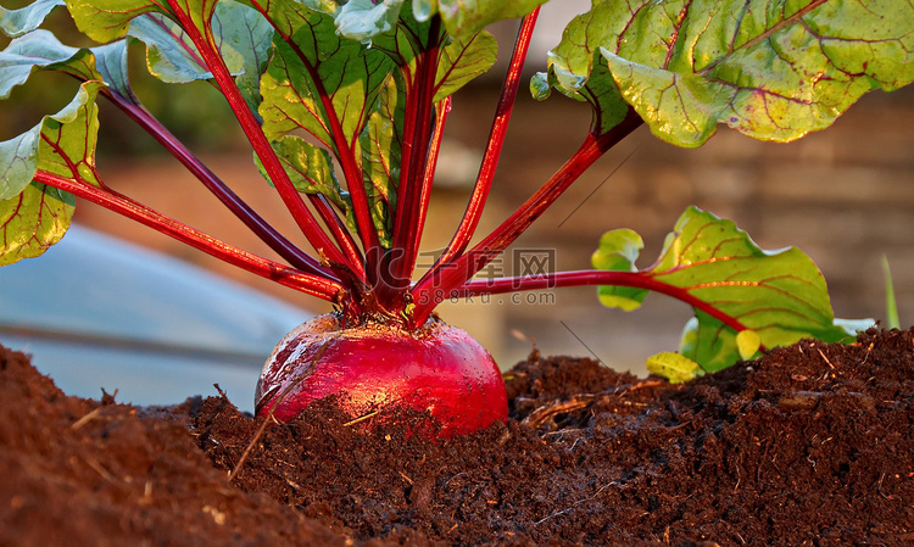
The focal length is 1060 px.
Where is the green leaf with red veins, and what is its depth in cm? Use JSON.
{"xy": [740, 290], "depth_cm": 38.5}
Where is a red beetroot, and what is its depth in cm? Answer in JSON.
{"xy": [384, 374], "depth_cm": 31.9}
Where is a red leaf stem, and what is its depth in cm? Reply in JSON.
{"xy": [198, 239], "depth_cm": 33.0}
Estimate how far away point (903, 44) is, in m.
0.302
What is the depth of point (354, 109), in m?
0.332
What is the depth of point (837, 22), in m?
0.306
